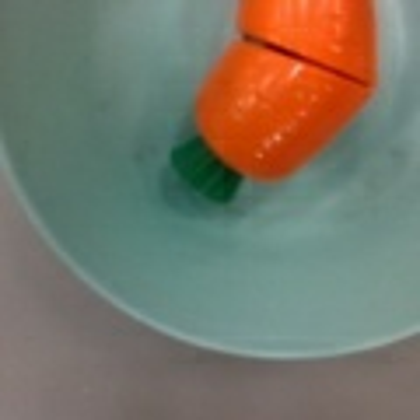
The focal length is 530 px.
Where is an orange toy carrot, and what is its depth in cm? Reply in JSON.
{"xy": [278, 96], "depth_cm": 12.4}
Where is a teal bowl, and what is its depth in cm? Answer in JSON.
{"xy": [96, 96], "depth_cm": 14.2}
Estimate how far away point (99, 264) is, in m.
0.126
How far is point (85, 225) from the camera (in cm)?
12.8
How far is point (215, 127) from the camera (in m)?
0.131
